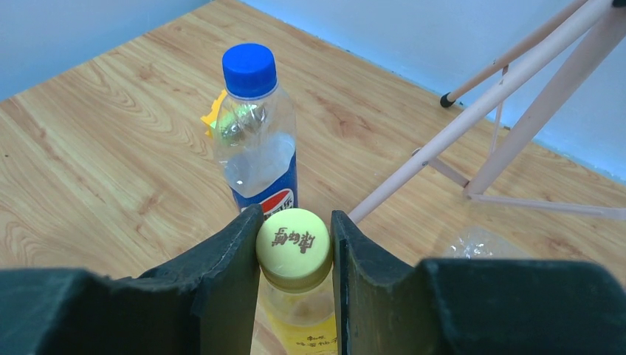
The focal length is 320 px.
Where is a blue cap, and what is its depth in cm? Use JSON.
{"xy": [249, 66], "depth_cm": 17.3}
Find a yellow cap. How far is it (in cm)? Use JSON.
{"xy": [294, 254], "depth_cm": 11.8}
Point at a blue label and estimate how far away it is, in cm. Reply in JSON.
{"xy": [277, 199], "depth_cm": 25.3}
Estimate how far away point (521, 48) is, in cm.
30.9
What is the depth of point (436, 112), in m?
0.495
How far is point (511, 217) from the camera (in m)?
0.389
